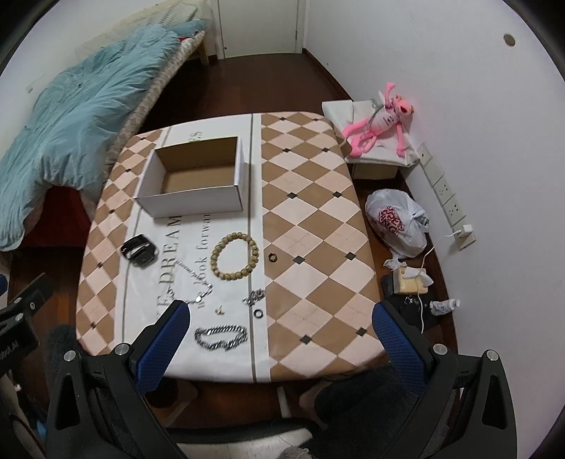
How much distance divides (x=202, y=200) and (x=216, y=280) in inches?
5.11

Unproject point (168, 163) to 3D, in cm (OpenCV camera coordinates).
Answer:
(-23.2, -15.9, 39.0)

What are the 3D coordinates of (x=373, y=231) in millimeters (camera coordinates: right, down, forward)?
(384, -36, 844)

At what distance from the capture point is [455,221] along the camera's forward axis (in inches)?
23.66

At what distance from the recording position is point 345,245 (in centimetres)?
34.7

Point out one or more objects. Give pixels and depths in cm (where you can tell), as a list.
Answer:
- bed (71, 106)
- pink toy (383, 122): 76.4 cm
- thin chain (191, 282)
- tiny stud (220, 311): 30.2 cm
- box (198, 177): 40.3 cm
- heavy chain (221, 336)

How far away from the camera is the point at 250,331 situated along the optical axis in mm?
291

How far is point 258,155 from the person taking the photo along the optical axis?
428 millimetres

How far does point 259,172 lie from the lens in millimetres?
409

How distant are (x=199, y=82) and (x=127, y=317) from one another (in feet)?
6.514

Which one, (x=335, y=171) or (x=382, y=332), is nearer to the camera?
(x=382, y=332)

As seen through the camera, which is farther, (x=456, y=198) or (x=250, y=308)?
(x=456, y=198)

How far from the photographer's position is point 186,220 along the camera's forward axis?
1.193 ft

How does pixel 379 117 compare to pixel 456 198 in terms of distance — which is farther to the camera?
pixel 379 117

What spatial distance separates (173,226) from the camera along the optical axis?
0.358m

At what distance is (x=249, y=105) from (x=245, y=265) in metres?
1.323

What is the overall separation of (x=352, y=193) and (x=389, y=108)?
665 millimetres

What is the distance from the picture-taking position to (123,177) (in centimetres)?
41.1
